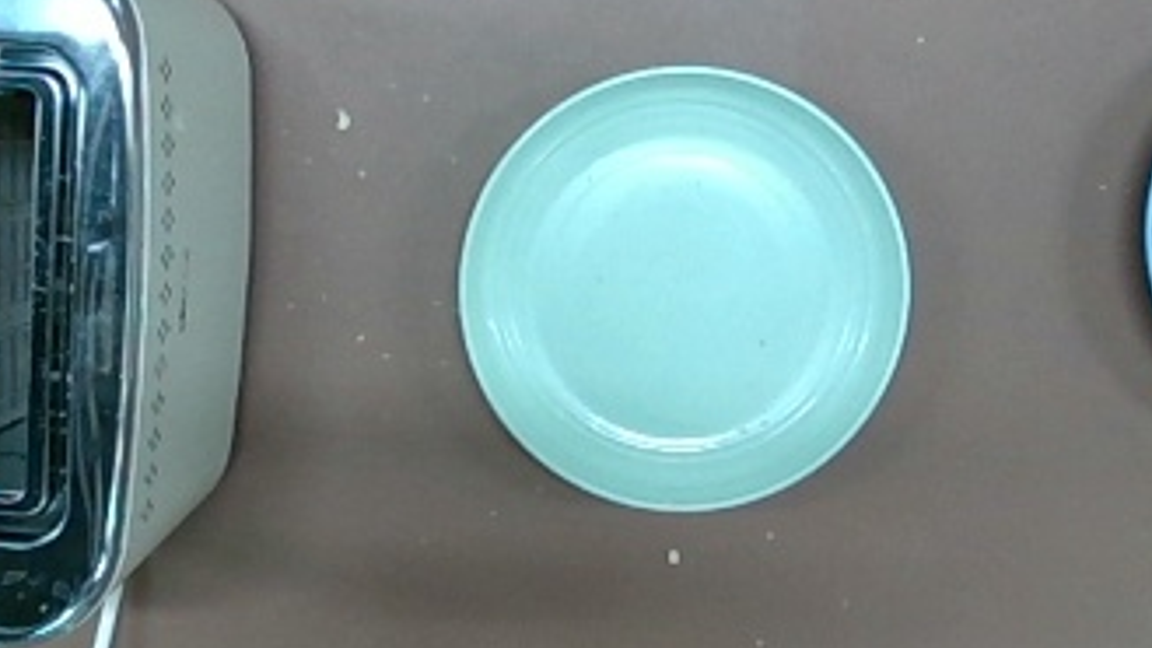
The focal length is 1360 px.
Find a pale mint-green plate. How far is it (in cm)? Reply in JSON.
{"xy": [684, 253], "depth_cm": 61.6}
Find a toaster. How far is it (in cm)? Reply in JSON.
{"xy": [61, 96], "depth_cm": 44.1}
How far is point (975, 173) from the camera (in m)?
0.617
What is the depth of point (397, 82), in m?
0.620
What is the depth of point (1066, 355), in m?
0.623
